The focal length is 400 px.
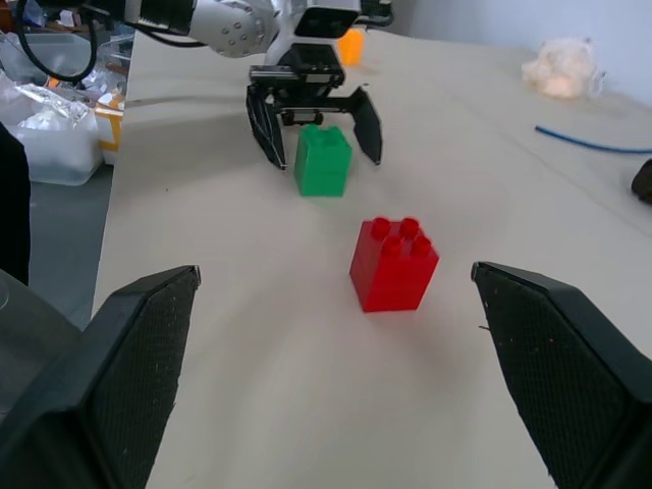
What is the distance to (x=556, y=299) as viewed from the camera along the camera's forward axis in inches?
2.88

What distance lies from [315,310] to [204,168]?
15.0cm

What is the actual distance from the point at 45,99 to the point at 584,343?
1.71m

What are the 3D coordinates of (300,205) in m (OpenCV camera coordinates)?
(-0.013, -0.026, 0.278)

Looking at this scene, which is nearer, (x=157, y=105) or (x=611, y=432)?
(x=611, y=432)

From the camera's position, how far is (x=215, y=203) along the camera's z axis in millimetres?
264

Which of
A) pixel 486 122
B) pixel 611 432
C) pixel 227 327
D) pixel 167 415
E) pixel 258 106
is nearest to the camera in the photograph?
pixel 611 432

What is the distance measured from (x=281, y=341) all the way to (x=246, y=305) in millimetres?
28

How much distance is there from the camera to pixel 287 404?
16.2cm

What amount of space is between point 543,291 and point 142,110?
36.2 cm

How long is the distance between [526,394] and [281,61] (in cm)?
30.4

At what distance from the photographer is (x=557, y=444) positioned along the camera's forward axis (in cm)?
7.0

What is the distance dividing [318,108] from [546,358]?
0.30m

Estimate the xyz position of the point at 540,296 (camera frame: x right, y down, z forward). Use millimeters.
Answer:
(42, 10, 76)

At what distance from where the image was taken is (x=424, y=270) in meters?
0.20

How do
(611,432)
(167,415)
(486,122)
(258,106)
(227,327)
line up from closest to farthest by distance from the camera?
(611,432), (167,415), (227,327), (258,106), (486,122)

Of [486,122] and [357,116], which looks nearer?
[357,116]

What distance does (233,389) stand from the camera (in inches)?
6.43

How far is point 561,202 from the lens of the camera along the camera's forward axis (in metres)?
0.34

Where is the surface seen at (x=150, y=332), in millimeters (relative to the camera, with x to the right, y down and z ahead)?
(-30, 16, 72)

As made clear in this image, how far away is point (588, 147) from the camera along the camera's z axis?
1.494ft

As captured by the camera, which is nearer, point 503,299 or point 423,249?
point 503,299

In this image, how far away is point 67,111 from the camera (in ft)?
4.46
